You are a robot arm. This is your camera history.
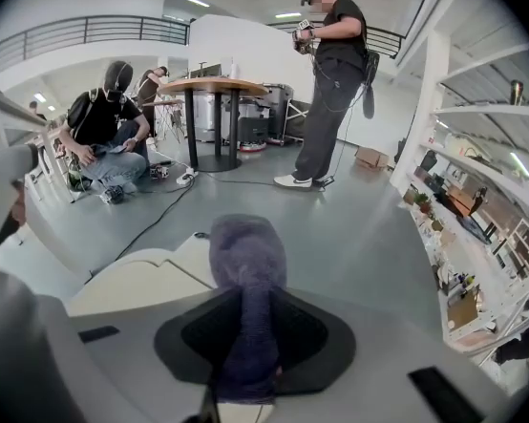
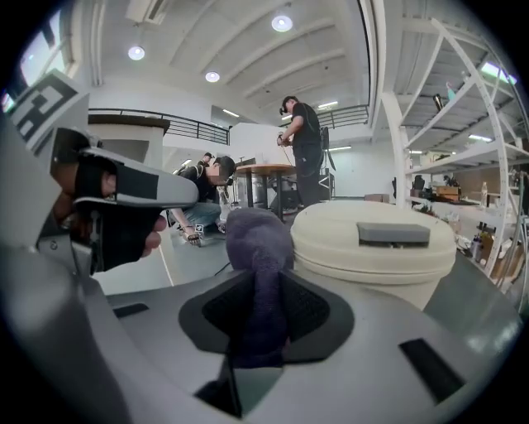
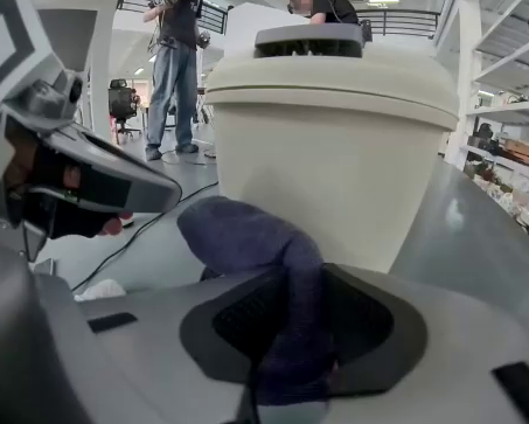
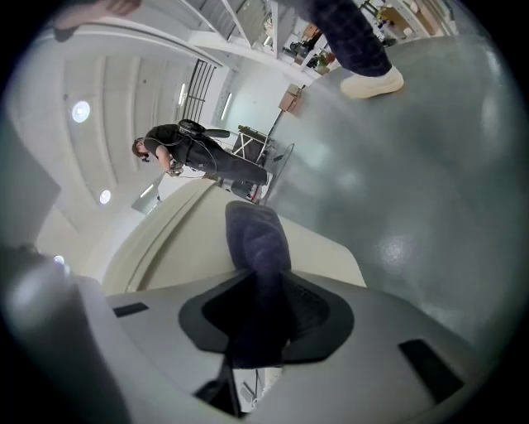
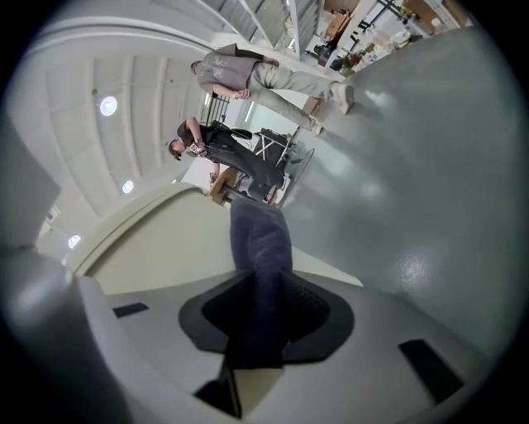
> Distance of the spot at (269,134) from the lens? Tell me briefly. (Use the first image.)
Around 2.39 m.
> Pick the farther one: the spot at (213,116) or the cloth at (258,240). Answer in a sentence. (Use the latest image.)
The spot at (213,116) is farther.
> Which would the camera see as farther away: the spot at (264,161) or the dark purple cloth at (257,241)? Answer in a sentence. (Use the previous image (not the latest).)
That's the spot at (264,161).
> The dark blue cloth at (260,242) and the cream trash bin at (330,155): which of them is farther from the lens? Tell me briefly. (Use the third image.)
The dark blue cloth.
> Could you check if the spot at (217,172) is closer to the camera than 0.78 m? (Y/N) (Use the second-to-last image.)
N
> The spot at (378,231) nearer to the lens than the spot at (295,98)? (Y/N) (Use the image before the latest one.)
Y
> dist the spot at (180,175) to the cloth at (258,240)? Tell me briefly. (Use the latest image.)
~8.04 m
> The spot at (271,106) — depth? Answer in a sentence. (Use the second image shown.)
The spot at (271,106) sits about 6.29 m away.
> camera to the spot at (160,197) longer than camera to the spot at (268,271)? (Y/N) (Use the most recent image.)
Y
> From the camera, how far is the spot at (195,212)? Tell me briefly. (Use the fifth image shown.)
Somewhere near 0.14 m.
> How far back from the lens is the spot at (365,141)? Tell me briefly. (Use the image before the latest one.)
0.35 m, roughly.
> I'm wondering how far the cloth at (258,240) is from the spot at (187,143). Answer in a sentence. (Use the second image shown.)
It comes to 5.81 m.
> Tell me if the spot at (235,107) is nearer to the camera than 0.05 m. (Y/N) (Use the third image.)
N
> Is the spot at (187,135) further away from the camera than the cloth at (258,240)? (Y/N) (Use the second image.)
Y
